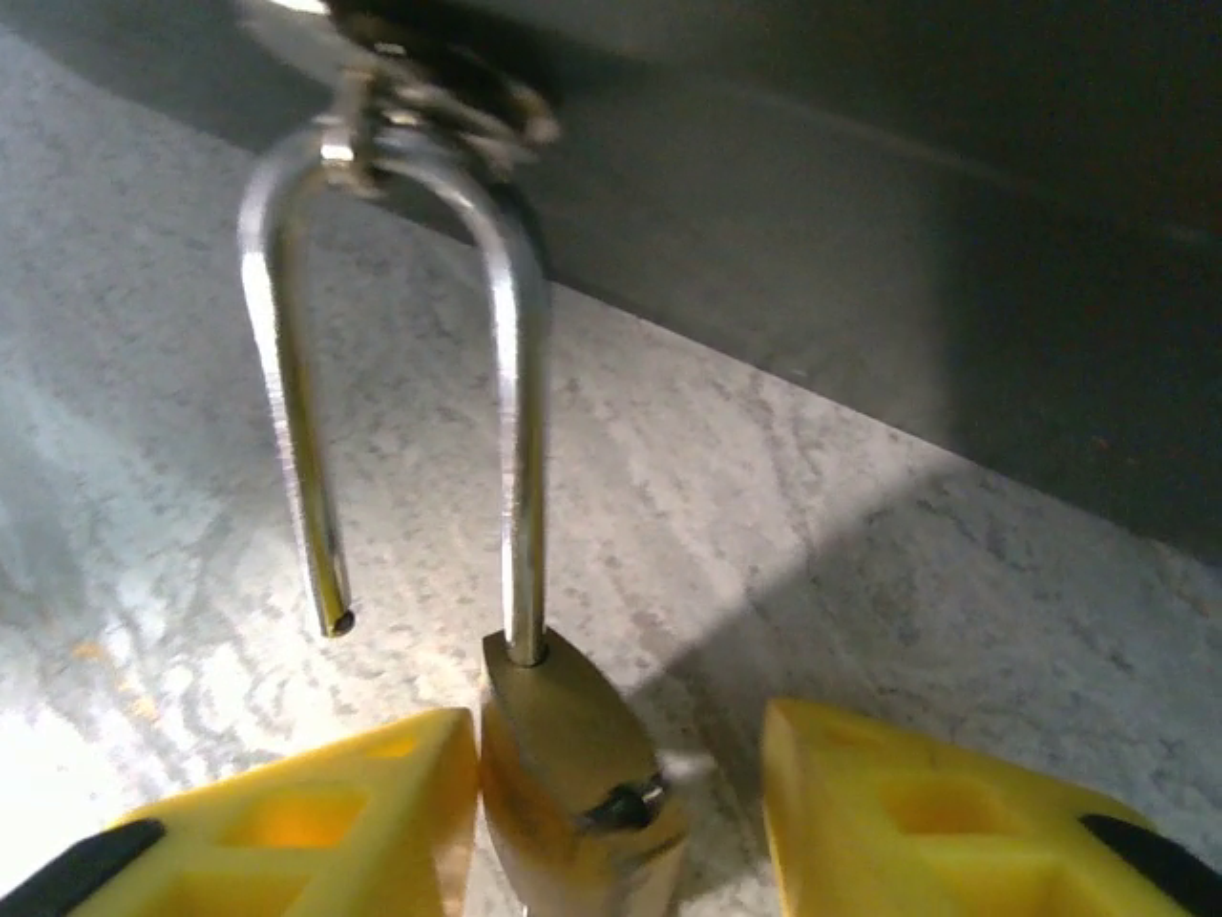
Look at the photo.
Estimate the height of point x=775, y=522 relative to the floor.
0.0cm
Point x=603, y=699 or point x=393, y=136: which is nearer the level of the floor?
Point x=603, y=699
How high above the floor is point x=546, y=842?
2.4cm
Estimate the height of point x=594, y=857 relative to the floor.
2.6cm
